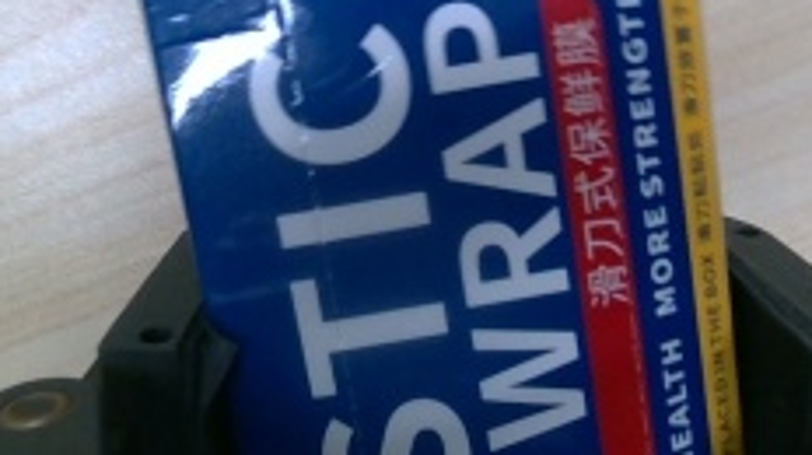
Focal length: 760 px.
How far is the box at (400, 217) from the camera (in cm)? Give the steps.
Actual span ≈ 5.2 cm
Opposite edges: (192, 239), (715, 185)
Span in pixels = √((715 - 192)² + (239 - 185)²) = 526 px
Distance = focal length · actual span / span in pixels = 760 · 5.2 / 526 = 7.5 cm
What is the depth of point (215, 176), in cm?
7.3
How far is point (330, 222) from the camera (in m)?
0.074
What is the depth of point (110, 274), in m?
0.119
